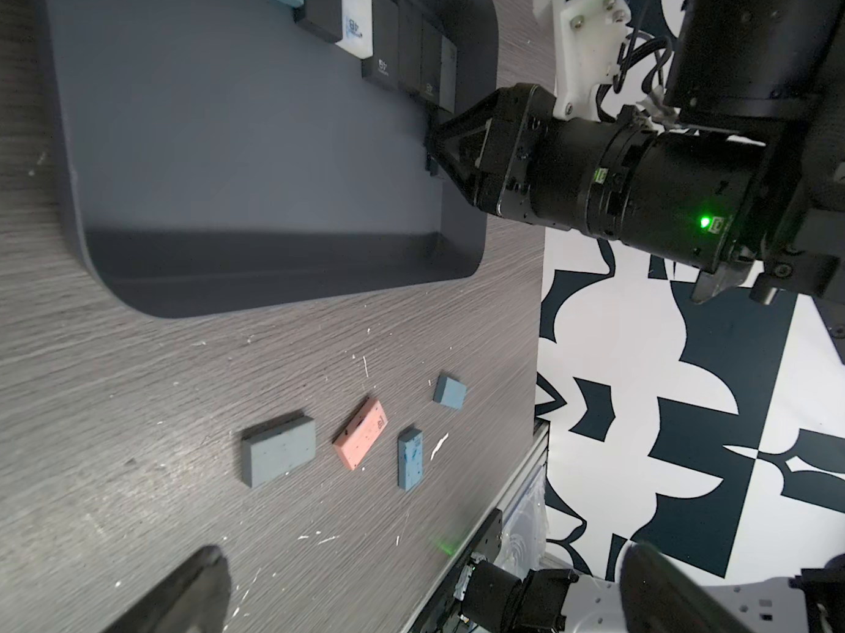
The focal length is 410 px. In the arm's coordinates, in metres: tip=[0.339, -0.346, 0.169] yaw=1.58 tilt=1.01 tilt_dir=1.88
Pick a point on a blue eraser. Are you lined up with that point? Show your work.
Blue eraser: pixel (412, 438)
Spot straight below the gripper: (126, 420)
Gap right in the image ~ 0.206 m
Gap up in the image ~ -0.087 m
Image right, in the arm's axes = (cos(yaw), sin(yaw)) = (cos(1.58), sin(1.58)) = (-0.009, 1.000)
Image up, in the arm's axes = (-sin(yaw), cos(yaw)) = (-1.000, -0.009)
Move = gap right * image right + gap up * image up = 0.206 * (-0.009, 1.000) + (-0.087) * (-1.000, -0.009) = (0.085, 0.207) m
Goal = tip + move = (0.339, -0.346) + (0.085, 0.207) = (0.424, -0.139) m
Length of the move = sqrt(0.085**2 + 0.207**2) = 0.224 m
Lined up (within 0.02 m)? 0.224 >= 0.02, so no
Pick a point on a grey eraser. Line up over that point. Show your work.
Grey eraser: pixel (281, 448)
Spot straight below the gripper: (126, 420)
Gap right in the image ~ 0.071 m
Gap up in the image ~ -0.040 m
Image right, in the arm's axes = (cos(yaw), sin(yaw)) = (cos(1.58), sin(1.58)) = (-0.009, 1.000)
Image up, in the arm's axes = (-sin(yaw), cos(yaw)) = (-1.000, -0.009)
Move = gap right * image right + gap up * image up = 0.071 * (-0.009, 1.000) + (-0.040) * (-1.000, -0.009) = (0.039, 0.071) m
Goal = tip + move = (0.339, -0.346) + (0.039, 0.071) = (0.378, -0.275) m
Length of the move = sqrt(0.039**2 + 0.071**2) = 0.081 m
Lined up already (within 0.02 m)? 0.081 >= 0.02, so no
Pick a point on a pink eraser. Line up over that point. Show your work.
Pink eraser: pixel (355, 440)
Spot straight below the gripper: (126, 420)
Gap right in the image ~ 0.133 m
Gap up in the image ~ -0.059 m
Image right, in the arm's axes = (cos(yaw), sin(yaw)) = (cos(1.58), sin(1.58)) = (-0.009, 1.000)
Image up, in the arm's axes = (-sin(yaw), cos(yaw)) = (-1.000, -0.009)
Move = gap right * image right + gap up * image up = 0.133 * (-0.009, 1.000) + (-0.059) * (-1.000, -0.009) = (0.058, 0.134) m
Goal = tip + move = (0.339, -0.346) + (0.058, 0.134) = (0.397, -0.212) m
Length of the move = sqrt(0.058**2 + 0.134**2) = 0.146 m
Lined up already (within 0.02 m)? 0.146 >= 0.02, so no
